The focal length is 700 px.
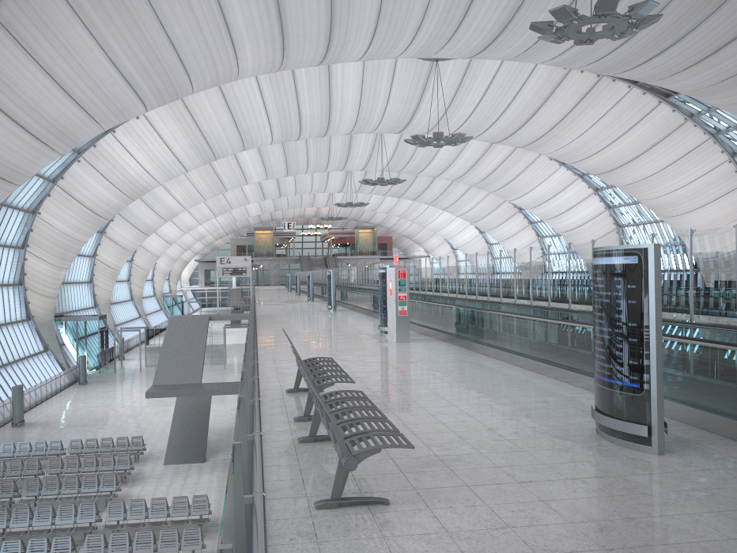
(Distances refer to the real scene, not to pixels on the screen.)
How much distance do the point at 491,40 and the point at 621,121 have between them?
18747mm

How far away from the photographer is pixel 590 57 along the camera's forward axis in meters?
33.1

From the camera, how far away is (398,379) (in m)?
11.0

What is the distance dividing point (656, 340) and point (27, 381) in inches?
1550

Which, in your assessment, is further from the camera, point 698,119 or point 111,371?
point 111,371

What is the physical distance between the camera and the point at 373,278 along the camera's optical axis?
36.5m

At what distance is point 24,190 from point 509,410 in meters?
36.4

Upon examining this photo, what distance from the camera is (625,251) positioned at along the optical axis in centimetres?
650

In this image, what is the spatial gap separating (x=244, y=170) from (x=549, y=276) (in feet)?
167

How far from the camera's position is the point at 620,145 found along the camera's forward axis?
48.3 meters

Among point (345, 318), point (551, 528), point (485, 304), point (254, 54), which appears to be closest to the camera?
point (551, 528)

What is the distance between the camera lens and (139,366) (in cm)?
5287

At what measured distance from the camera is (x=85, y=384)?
4418cm

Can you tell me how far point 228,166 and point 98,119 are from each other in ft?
108

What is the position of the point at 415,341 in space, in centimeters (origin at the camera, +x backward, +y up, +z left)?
(-1715, -158, -115)

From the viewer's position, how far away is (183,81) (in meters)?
28.6

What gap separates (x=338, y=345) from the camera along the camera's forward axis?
16530mm

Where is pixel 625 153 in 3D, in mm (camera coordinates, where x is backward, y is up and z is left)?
(-48904, 8502, -17851)

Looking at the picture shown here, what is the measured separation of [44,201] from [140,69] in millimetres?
18455

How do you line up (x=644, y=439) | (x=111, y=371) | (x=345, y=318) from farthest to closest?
(x=111, y=371)
(x=345, y=318)
(x=644, y=439)

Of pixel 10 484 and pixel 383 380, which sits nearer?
pixel 383 380

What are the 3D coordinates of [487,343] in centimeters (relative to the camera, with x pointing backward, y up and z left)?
(-1417, -135, -240)

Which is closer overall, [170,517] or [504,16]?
[170,517]
